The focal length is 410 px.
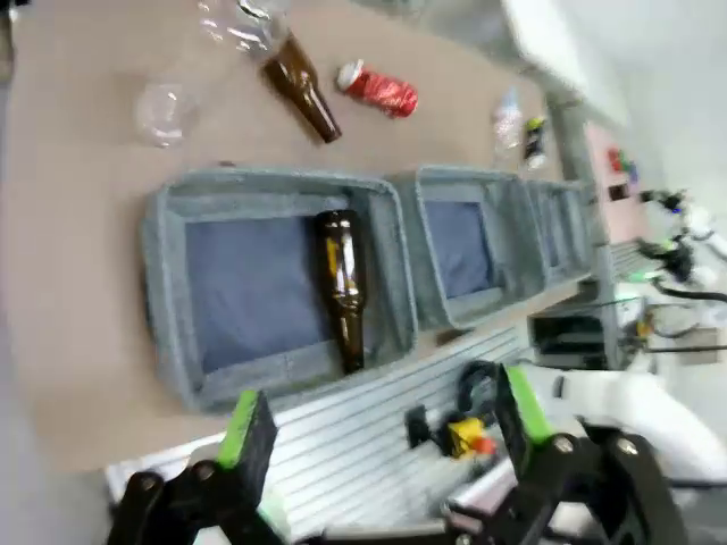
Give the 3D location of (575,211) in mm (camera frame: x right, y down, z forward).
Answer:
(524, -166, 921)

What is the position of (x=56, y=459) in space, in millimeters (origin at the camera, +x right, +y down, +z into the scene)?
(-298, 175, 292)

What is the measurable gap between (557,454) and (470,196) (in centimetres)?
66.4

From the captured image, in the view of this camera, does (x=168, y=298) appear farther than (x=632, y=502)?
Yes

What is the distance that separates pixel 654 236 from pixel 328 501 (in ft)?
9.733

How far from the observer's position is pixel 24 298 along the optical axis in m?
0.291

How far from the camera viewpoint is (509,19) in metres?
1.048

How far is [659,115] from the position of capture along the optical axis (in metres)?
2.454

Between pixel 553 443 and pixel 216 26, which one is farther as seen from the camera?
pixel 216 26

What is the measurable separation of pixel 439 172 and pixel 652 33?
280.5cm

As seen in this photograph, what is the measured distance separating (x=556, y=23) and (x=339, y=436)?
1.735m

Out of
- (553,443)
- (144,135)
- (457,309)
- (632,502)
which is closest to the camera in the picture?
(632,502)

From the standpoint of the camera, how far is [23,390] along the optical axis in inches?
11.09

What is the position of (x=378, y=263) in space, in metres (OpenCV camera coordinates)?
(0.019, -0.018, 0.516)

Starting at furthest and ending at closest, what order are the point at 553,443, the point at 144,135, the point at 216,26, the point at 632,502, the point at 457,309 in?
1. the point at 457,309
2. the point at 216,26
3. the point at 144,135
4. the point at 553,443
5. the point at 632,502

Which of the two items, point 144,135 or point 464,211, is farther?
point 464,211

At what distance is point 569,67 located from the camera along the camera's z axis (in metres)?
1.363

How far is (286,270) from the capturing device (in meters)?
0.475

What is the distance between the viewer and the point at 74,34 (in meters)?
0.314

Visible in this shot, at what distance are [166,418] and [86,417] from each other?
0.279 ft

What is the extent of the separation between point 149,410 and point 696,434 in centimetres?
98.6

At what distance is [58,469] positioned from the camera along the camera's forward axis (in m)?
0.291

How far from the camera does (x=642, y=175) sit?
8.882ft
